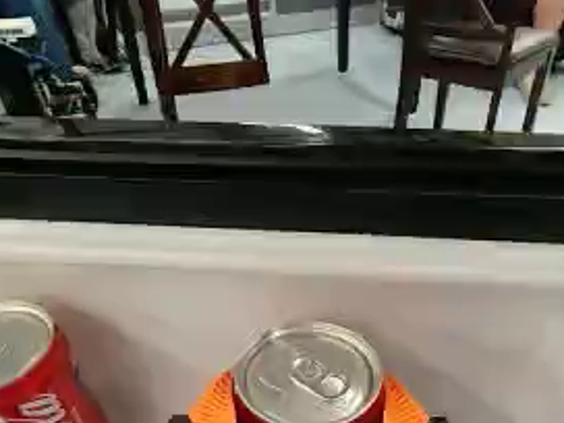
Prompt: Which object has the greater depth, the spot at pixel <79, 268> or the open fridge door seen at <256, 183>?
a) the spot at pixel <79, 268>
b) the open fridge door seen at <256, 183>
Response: a

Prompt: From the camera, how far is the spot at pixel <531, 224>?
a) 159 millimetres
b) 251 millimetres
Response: a

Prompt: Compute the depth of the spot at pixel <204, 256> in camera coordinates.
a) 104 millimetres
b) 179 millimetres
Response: b

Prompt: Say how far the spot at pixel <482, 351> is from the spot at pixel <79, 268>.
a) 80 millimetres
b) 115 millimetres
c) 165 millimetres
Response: c

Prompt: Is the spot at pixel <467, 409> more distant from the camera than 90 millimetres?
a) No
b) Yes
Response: b

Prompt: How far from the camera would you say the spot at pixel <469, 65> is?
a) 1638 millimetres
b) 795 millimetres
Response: a

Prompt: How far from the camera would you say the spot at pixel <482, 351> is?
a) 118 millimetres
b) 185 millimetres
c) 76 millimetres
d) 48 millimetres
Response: b

